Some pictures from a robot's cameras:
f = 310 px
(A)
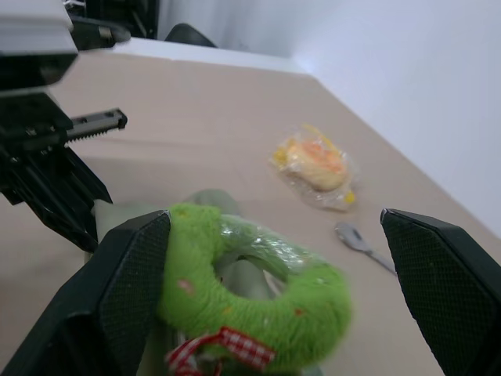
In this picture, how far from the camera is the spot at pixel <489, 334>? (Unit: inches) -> 2.4
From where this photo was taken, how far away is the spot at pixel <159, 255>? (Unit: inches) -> 3.5
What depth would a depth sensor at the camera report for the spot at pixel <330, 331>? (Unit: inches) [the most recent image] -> 3.4
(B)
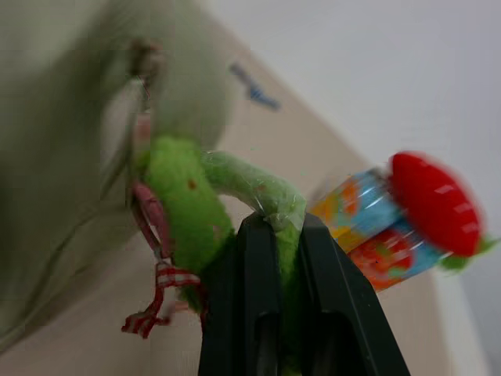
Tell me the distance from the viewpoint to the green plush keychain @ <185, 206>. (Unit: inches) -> 3.3
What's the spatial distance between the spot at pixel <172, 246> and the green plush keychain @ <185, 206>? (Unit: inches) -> 0.4
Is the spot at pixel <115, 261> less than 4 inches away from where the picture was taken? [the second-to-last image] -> Yes
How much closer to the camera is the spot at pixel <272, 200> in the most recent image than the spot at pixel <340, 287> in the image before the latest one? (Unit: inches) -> 0.8
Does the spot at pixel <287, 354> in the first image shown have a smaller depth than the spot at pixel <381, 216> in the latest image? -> Yes
